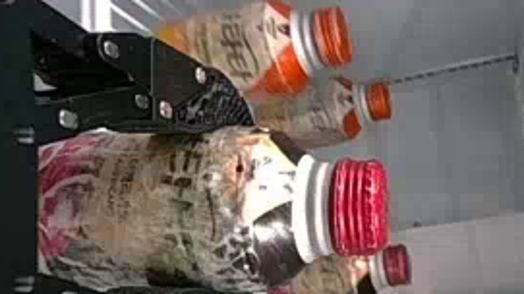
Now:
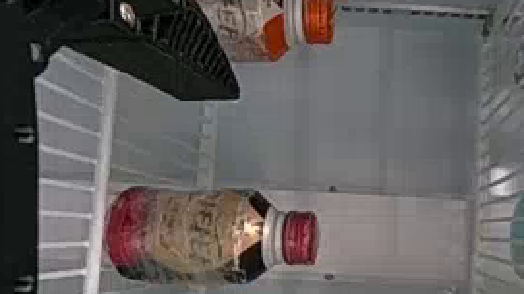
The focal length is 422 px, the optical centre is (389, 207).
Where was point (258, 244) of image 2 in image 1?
[367, 275]
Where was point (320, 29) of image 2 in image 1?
[381, 110]
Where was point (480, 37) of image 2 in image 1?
[512, 74]
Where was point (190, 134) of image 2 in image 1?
hidden
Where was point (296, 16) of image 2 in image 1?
[363, 106]
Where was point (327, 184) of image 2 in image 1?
[412, 221]
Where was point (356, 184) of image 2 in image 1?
[435, 217]
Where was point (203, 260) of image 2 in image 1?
[333, 292]
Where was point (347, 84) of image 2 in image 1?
[410, 138]
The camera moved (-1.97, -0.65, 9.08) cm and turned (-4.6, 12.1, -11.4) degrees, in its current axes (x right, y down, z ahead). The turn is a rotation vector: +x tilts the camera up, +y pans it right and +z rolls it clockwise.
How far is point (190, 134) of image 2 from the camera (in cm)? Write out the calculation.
In image 1: hidden, so can't triangulate
Depth by eye ~ 42.1 cm
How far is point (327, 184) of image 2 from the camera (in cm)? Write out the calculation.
In image 1: (412, 221)
Lens distortion: small
Corrected for the turn = (412, 221) rotated by (4.6, -12.1, 11.4) degrees = (323, 183)
Disparity in x = 323 - 327 = -4 px, too small to triangulate
Depth by eye ~ 45.1 cm
